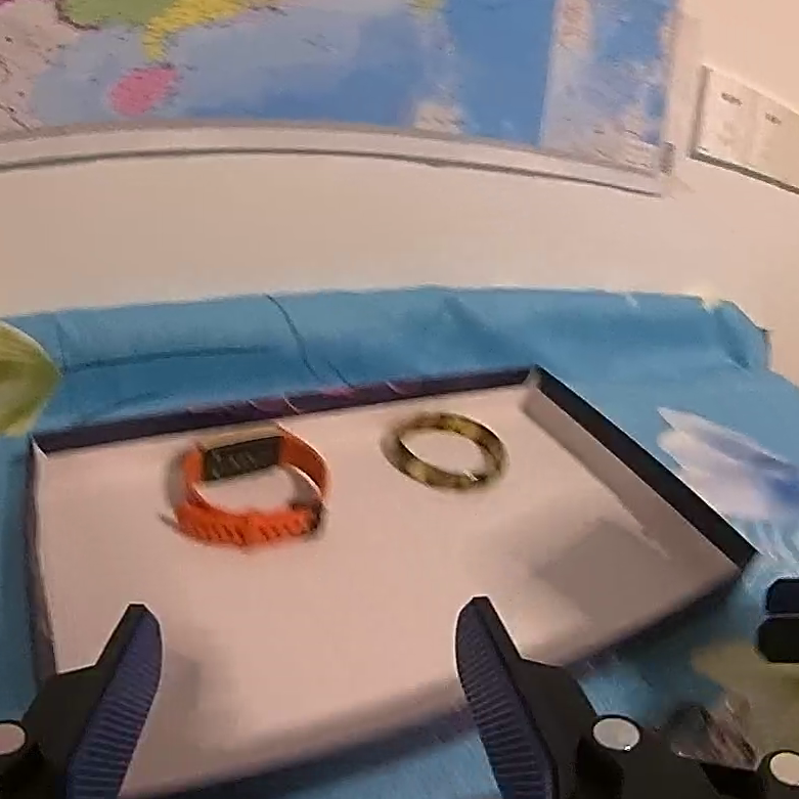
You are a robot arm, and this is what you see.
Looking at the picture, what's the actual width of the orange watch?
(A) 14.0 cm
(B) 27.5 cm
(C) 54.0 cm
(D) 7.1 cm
D

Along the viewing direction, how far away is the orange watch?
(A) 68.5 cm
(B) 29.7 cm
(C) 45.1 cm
B

